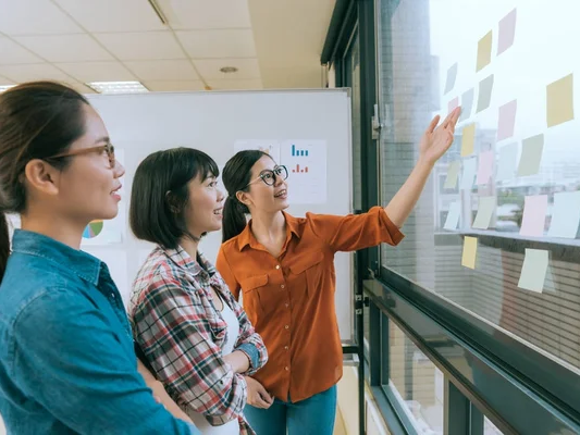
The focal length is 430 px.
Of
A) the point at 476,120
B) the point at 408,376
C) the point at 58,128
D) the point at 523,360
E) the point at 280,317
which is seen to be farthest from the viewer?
the point at 408,376

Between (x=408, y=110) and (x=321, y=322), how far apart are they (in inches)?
33.8

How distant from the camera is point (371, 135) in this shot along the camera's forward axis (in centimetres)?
200

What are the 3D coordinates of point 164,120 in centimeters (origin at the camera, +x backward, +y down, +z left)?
(-230, -52, 67)

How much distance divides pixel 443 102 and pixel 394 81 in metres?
0.55

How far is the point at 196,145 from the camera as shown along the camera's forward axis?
2.30 metres

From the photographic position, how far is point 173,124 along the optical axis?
7.54ft

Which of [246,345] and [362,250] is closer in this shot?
[246,345]

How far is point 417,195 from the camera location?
1254 mm

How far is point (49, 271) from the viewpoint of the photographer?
0.62 m

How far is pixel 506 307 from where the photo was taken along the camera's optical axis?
0.88 metres

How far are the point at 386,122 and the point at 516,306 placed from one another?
3.87 ft

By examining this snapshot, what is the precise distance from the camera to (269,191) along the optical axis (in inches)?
60.9

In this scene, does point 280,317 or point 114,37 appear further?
point 114,37

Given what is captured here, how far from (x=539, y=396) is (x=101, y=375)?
0.71 metres

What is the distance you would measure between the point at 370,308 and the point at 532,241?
1.47 metres

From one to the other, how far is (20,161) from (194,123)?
170 cm

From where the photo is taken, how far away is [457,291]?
1.13 metres

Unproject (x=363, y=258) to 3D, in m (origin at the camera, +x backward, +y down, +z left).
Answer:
(-2.21, 0.21, -0.38)

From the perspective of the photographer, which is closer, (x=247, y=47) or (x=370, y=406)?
(x=370, y=406)

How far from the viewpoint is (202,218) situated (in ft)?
3.65

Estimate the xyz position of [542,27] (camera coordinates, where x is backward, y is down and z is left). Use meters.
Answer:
(-0.75, -0.34, -0.45)

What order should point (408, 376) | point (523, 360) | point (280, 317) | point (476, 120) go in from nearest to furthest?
point (523, 360) → point (476, 120) → point (280, 317) → point (408, 376)
